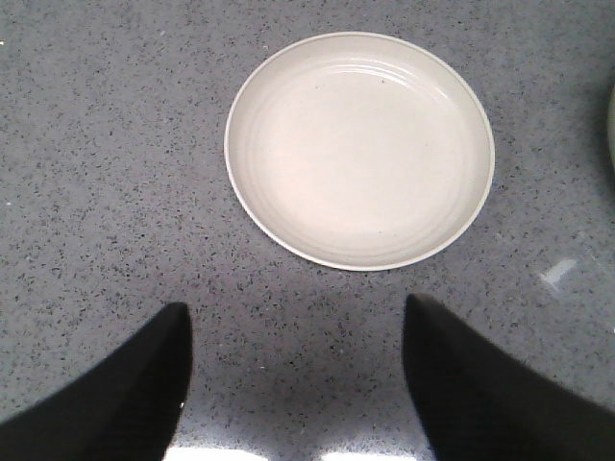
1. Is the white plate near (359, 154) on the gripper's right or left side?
right
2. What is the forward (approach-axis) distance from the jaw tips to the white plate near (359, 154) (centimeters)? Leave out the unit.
25.5
